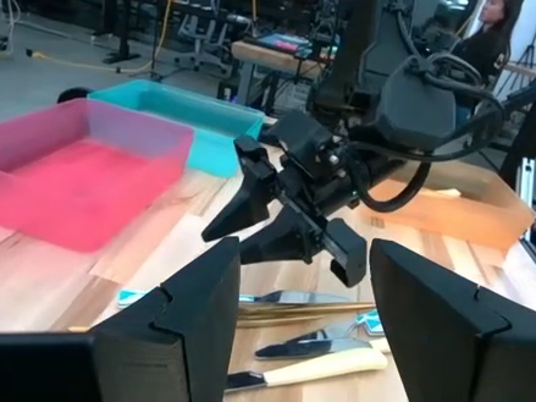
- fingers to the blade at [307, 348] forward along the tool axis (mm): 167
- lateral gap from the gripper to the blade at [307, 348] (mm; use signs: + is left): -21
- wrist-cam vertical offset from the gripper axis to the blade at [307, 348] (mm; use signs: + is up): -185
